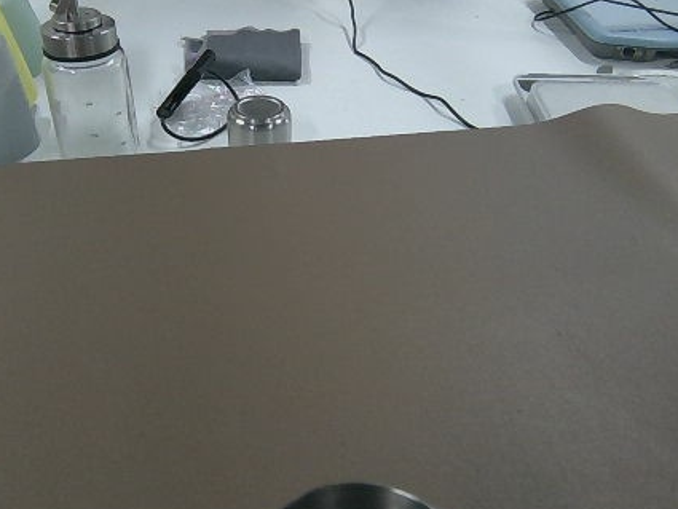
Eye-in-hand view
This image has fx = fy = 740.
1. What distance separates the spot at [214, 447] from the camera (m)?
approximately 0.307 m
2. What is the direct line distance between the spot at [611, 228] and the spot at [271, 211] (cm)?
approximately 19.7 cm
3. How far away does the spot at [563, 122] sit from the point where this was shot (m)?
approximately 0.527 m
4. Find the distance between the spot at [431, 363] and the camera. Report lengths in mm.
approximately 350 mm
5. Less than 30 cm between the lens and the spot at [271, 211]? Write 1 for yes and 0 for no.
0
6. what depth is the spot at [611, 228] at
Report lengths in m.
approximately 0.439 m
